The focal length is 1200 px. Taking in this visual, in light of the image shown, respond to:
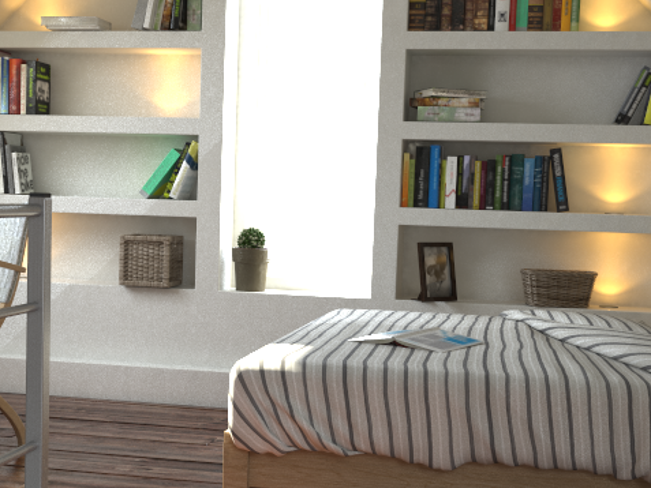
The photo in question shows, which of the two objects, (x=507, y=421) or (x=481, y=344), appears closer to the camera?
(x=507, y=421)

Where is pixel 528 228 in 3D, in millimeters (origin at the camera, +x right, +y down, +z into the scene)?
(747, -55, 4481)

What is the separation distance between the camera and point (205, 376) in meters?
4.64

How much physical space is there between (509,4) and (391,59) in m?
0.47

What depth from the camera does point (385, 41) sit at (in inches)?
179

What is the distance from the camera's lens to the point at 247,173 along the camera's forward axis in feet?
16.0

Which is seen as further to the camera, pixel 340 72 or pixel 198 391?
pixel 340 72

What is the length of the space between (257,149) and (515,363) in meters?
2.33

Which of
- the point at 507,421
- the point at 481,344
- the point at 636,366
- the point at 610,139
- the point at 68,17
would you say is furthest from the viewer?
the point at 68,17

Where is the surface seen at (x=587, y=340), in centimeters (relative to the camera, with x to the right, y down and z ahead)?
(69, 26, 319)

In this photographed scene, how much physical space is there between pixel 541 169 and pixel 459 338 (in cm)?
154

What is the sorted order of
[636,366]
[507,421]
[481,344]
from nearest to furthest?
[507,421] < [636,366] < [481,344]

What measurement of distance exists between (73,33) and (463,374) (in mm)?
2687

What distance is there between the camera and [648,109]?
443cm

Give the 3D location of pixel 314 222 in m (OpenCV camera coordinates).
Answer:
(-0.05, -0.09, 4.99)

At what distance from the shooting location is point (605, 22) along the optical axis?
15.1ft

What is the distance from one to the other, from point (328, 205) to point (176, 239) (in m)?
0.65

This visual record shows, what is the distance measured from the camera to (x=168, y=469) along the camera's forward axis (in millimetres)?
3553

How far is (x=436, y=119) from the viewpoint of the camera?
14.9 ft

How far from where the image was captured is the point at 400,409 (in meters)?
2.69

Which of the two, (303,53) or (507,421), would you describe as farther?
(303,53)

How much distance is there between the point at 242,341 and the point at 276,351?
5.77 ft

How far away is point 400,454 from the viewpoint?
2.71 meters
